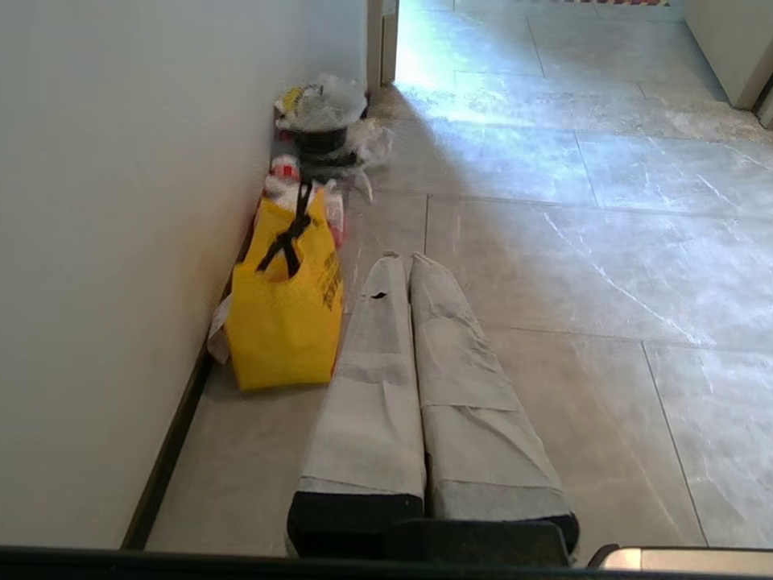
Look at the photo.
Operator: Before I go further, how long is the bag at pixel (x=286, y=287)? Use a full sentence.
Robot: Lengthwise, the bag at pixel (x=286, y=287) comes in at around 29.2 centimeters.
